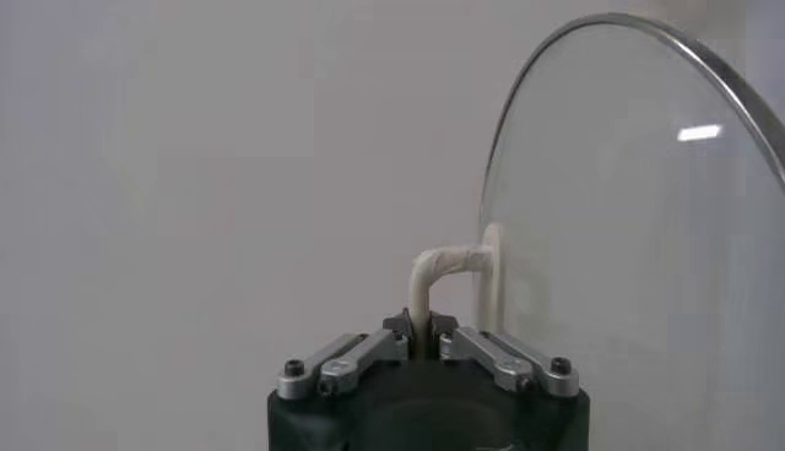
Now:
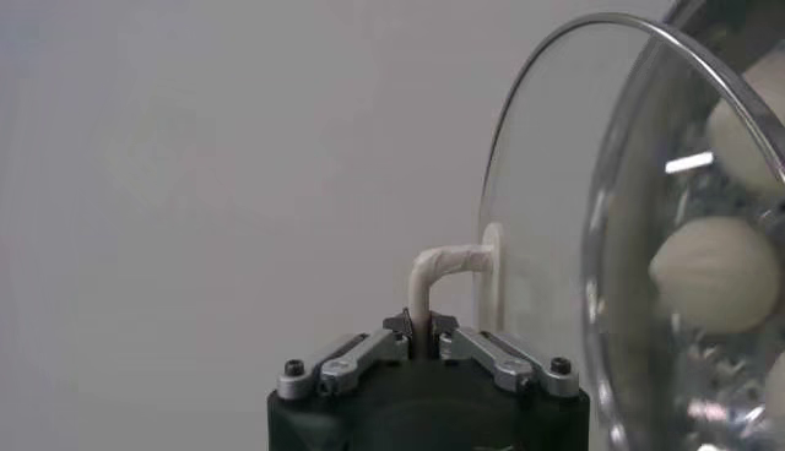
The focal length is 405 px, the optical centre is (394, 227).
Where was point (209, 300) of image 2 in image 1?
[237, 71]
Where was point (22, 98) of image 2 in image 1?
out of view
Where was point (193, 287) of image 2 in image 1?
[221, 60]
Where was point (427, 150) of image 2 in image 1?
out of view
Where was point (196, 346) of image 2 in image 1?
[232, 114]
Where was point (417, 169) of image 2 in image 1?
out of view
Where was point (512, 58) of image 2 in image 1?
out of view
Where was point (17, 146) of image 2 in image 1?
out of view
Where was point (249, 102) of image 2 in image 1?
out of view
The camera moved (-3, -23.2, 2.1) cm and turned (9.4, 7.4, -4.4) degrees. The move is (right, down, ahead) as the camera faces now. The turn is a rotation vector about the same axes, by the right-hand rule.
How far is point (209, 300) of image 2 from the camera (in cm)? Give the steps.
In image 1: (237, 71)
Lens distortion: small
With the camera's turn undone = (237, 71) rotated by (-9.4, -7.4, 4.4) degrees = (194, 123)
Shift in y = 123 - 300 = -177 px
Pixels from centre = 123 - 227 = -104 px
Depth = (focal length · move down - pixels from centre · move ahead) / shift = (405 · (-23.2) - (-104) · 2.1) / (-177) = (-9396 - (-218.4)) / (-177) = -9177.6 / (-177) = 51.9 cm
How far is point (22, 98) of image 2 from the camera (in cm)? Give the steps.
In image 1: out of view, so can't triangulate
Depth by eye ≈ 54.9 cm
